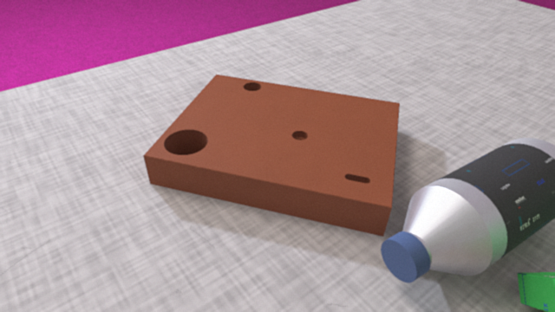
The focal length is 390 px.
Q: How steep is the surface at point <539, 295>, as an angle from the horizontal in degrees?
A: Approximately 90°
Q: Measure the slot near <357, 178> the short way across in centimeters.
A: Approximately 0.8 cm
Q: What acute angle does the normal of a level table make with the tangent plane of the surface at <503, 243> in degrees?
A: Approximately 20°
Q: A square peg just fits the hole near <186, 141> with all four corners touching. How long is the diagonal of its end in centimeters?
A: Approximately 3.9 cm
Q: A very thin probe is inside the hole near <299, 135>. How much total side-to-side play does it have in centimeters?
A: Approximately 1.5 cm
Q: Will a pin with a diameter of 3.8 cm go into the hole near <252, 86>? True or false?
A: False
